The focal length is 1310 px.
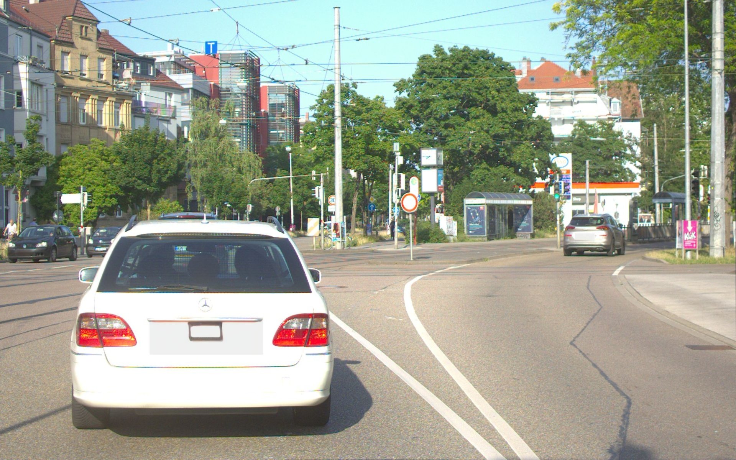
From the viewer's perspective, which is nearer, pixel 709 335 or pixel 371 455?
pixel 371 455

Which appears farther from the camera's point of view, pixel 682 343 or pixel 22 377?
pixel 682 343

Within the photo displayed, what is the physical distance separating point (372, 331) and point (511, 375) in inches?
185

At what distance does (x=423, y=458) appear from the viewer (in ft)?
27.3

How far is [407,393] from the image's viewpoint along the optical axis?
37.4 feet

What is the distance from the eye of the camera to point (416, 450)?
877cm

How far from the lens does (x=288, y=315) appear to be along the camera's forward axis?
8.02 m

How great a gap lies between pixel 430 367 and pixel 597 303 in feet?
32.5

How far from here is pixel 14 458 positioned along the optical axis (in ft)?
27.1

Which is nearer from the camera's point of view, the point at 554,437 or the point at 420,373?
the point at 554,437

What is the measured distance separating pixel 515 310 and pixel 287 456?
1278 centimetres

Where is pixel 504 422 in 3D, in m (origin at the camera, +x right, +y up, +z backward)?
(1.05, -1.48, -9.91)

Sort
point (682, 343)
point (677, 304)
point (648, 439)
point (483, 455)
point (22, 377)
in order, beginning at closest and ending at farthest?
point (483, 455) < point (648, 439) < point (22, 377) < point (682, 343) < point (677, 304)

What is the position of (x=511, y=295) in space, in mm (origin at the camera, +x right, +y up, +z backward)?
(2756, -1314, -24890)

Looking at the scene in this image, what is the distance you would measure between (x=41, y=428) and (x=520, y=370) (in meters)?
5.30

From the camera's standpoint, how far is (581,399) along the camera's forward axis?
11083 millimetres

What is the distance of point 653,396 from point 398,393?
2.20 meters

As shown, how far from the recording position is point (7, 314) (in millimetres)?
19826

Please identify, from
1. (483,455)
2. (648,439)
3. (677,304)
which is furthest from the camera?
(677,304)

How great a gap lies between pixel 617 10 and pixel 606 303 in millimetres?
26631

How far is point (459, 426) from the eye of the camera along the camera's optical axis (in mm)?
9701

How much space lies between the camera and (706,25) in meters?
47.3

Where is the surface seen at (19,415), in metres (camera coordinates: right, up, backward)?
(-2.63, -1.44, -9.99)
